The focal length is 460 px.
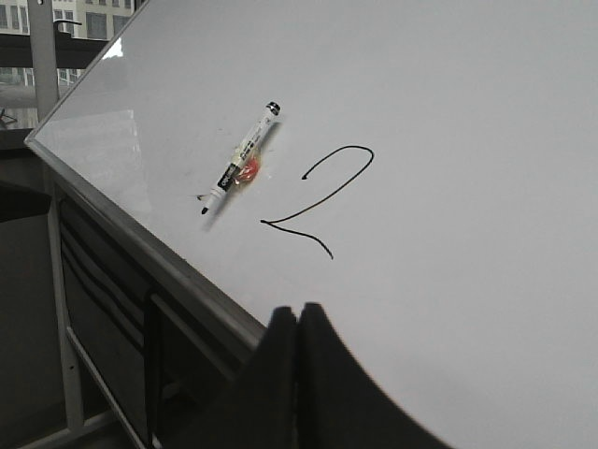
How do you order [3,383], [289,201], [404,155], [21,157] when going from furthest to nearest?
[3,383] → [21,157] → [289,201] → [404,155]

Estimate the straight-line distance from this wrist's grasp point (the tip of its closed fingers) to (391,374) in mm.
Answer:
205

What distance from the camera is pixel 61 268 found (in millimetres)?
1029

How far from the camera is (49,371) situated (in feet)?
3.750

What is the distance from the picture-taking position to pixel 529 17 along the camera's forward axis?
390 millimetres

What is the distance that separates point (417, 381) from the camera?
290 mm

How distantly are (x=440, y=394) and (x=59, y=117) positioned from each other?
0.811 m

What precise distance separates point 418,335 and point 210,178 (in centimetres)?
30.2

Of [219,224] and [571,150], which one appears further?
[219,224]

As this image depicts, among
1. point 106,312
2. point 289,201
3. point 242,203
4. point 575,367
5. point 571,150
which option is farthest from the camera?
point 106,312

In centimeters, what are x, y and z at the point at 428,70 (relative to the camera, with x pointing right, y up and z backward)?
(11.5, 13.2, -42.1)

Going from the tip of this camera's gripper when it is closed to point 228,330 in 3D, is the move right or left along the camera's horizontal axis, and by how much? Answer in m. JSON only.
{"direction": "left", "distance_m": 0.063}

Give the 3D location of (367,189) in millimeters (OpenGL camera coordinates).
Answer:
(56, 22, -390)

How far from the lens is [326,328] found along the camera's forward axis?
0.097 metres

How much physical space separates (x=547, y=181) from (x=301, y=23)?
1.240 feet

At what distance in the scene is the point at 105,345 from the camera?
83.0cm

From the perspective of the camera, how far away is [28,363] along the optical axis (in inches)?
43.40

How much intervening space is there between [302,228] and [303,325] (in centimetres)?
30.5

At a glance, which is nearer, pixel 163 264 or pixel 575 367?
pixel 575 367

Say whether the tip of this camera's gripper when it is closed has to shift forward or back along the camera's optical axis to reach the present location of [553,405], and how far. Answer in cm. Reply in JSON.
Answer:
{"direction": "forward", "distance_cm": 13.1}

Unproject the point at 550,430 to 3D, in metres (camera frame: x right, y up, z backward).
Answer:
(0.131, -0.114, -0.243)

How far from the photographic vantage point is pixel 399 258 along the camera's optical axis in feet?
1.120

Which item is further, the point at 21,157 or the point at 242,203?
the point at 21,157

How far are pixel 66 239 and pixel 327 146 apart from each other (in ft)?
2.191

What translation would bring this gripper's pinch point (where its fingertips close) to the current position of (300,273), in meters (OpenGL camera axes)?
(-0.003, -0.017, -0.266)

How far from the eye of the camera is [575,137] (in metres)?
0.317

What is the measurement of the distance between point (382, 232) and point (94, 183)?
1.498 feet
